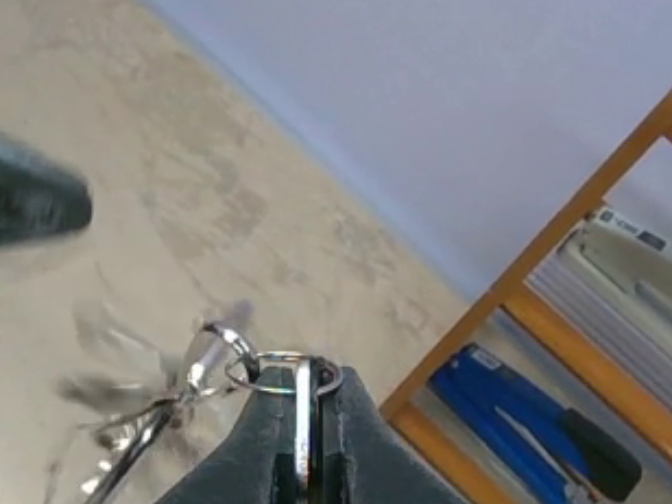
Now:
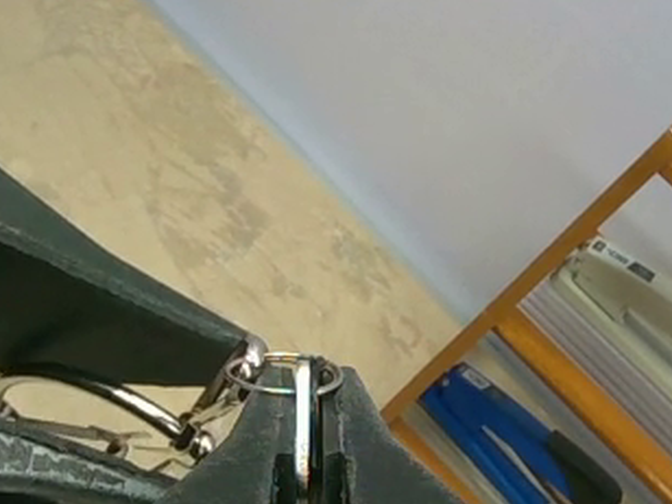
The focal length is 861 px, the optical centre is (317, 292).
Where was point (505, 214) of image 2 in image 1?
[509, 190]
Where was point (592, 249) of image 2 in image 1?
[599, 220]
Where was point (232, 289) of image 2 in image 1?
[232, 279]
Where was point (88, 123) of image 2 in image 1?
[78, 117]
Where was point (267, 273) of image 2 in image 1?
[268, 261]
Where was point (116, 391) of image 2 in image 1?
moved
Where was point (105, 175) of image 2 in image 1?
[98, 169]
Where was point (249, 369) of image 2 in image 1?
moved
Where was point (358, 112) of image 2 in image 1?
[355, 92]
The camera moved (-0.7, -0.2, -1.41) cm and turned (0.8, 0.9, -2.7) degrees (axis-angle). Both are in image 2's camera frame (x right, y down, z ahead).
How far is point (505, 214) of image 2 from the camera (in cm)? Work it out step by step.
Same point in image 1: (509, 190)
Lens distortion: small
Without the rotation = (509, 190) rotated by (-0.8, -0.9, 2.7) degrees = (499, 211)
Parallax in x = 499 - 505 = -6 px, too small to triangulate
Depth ≈ 69.0 cm
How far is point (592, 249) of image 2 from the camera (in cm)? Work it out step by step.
Same point in image 1: (599, 220)
Lens distortion: small
Without the rotation = (599, 220) rotated by (-0.8, -0.9, 2.7) degrees = (587, 245)
Parallax in x = 587 - 592 = -5 px, too small to triangulate
Depth ≈ 52.0 cm
